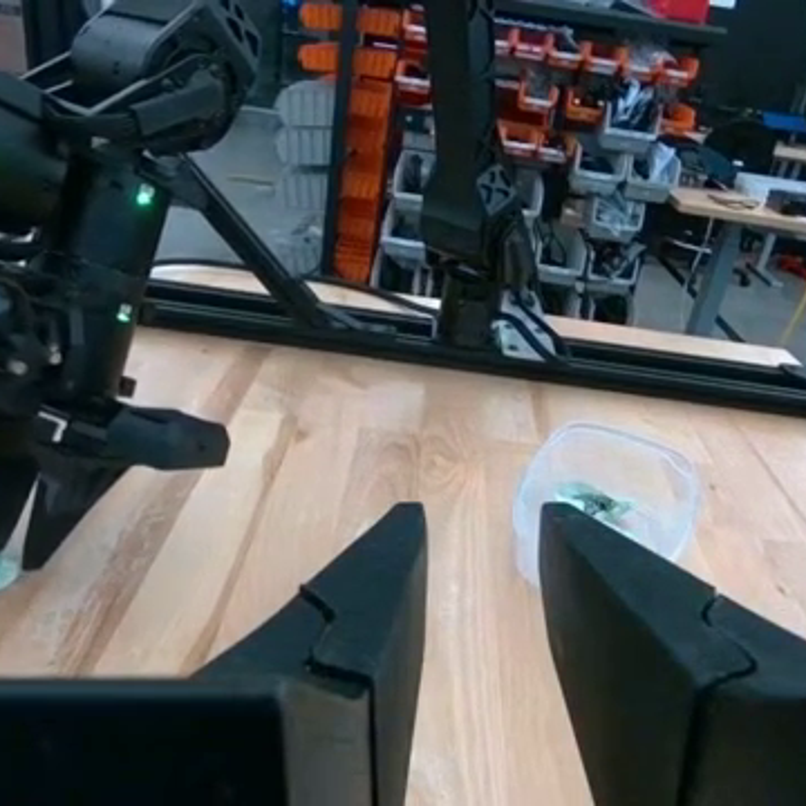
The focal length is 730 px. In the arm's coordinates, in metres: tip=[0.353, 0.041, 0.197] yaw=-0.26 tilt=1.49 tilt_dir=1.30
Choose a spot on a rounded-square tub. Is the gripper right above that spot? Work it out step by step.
Rounded-square tub: at (607, 491)
Going straight down, the gripper lands: below the picture
Error right in the picture ≈ 0.150 m
Error up in the picture ≈ 0.343 m
Picture right, in the arm's axes = (cos(yaw), sin(yaw)) = (cos(-0.26), sin(-0.26)) = (0.966, -0.257)
Picture up, in the arm's axes = (-sin(yaw), cos(yaw)) = (0.257, 0.966)
Move = error right × picture right + error up × picture up = 0.150 × (0.966, -0.257) + 0.343 × (0.257, 0.966) = (0.233, 0.293) m
New position = tip + move = (0.353, 0.041) + (0.233, 0.293) = (0.586, 0.334) m
Distance to move = √(0.233² + 0.293²) = 0.374 m
Lined up (within 0.02 m)? 0.374 ≥ 0.02, so no
